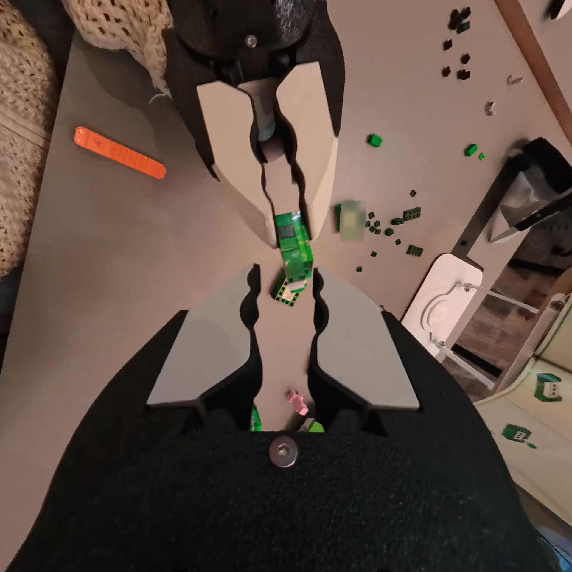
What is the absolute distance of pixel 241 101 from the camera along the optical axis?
0.412 feet

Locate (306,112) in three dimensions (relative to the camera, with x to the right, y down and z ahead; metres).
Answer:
(0.011, -0.092, 0.127)

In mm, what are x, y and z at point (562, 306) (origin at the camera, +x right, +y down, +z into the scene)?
(361, 26, 314)

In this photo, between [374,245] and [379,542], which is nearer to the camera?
[379,542]

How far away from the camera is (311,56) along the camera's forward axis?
126mm

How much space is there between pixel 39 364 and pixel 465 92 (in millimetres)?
650

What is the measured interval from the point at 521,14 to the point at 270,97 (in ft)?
1.373

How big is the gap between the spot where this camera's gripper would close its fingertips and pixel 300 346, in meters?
0.287

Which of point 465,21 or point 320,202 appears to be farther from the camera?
point 465,21

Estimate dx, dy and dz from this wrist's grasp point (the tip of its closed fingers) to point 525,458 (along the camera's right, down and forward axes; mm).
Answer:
(343, 258, 201)

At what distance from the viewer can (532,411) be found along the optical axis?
0.310 m

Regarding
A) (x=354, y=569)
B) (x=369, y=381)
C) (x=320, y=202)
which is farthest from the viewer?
(x=320, y=202)

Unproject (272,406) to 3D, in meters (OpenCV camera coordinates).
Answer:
(-0.025, 0.218, 0.433)

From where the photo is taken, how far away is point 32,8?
0.224m

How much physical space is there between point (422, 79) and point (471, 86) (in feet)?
0.300

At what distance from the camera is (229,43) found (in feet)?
0.395

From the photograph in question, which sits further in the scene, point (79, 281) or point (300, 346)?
point (300, 346)

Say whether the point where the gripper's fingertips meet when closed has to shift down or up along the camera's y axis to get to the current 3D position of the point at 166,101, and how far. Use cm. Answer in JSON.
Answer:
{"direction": "up", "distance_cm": 16.7}

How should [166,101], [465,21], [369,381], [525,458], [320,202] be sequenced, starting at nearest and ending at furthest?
1. [369,381]
2. [320,202]
3. [166,101]
4. [465,21]
5. [525,458]

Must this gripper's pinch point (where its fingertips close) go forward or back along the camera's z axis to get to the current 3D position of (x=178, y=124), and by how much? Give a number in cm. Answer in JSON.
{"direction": "forward", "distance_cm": 9.7}

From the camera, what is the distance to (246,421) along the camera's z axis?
371 mm

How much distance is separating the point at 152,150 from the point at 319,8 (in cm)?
19.0

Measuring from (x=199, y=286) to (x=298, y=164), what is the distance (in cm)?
22.4

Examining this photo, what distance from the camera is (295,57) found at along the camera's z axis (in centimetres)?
12.9

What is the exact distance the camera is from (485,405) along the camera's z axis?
13.82 inches

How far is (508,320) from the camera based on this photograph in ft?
6.719

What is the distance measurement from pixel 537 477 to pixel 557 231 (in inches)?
90.80
